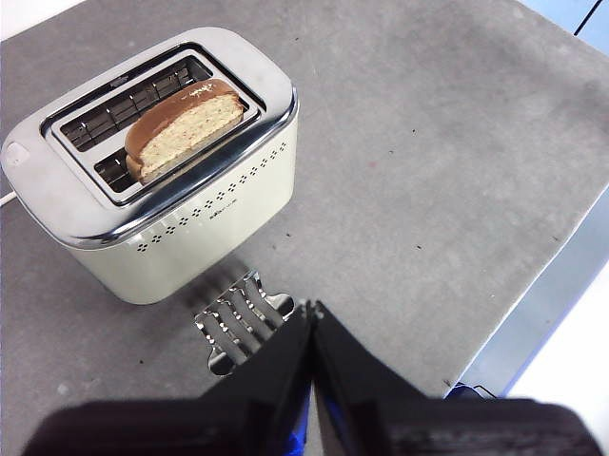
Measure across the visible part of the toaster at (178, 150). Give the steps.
True size ≈ 25.1 cm
Endpoints: (52, 237), (287, 77)
Size in the image = √((287 − 52)² + (237 − 77)²) = 284 px
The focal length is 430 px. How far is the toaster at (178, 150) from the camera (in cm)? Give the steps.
Depth = focal length × true size ÷ size in the image = 430 × 25.1 ÷ 284 = 38.0 cm
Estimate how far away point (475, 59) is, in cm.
71.1
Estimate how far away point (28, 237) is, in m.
0.52
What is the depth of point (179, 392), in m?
0.46
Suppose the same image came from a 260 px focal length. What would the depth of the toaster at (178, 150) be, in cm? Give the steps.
Depth = focal length × true size ÷ size in the image = 260 × 25.1 ÷ 284 = 23.0 cm
